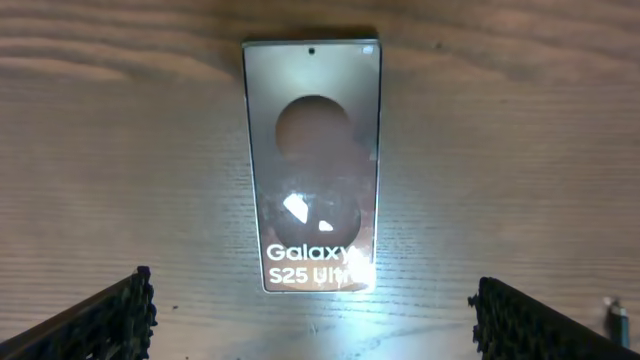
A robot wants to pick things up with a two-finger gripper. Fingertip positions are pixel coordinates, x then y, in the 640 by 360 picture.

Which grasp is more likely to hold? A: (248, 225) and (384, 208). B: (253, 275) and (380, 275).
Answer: A

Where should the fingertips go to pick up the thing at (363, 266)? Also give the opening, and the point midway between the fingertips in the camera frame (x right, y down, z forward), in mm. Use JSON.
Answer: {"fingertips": [[244, 179], [387, 176]], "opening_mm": 90, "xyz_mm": [-4, -1, 205]}

